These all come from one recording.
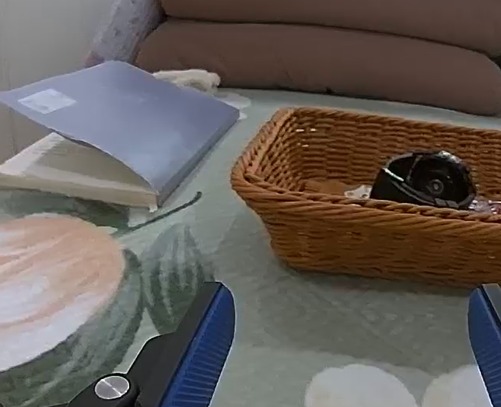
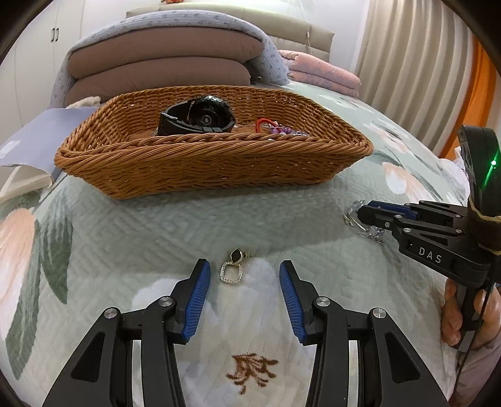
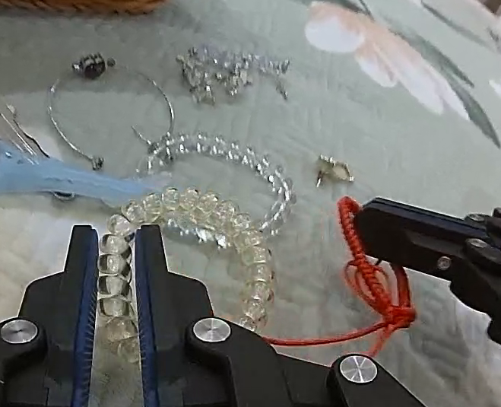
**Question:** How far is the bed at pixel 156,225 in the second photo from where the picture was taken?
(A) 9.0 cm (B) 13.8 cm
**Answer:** B

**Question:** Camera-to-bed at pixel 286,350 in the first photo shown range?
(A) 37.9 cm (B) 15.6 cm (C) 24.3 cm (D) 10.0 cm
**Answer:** C

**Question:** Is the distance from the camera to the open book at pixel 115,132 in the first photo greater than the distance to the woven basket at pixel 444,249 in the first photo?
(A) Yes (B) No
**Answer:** A

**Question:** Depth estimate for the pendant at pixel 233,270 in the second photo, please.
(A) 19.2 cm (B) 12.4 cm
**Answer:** B

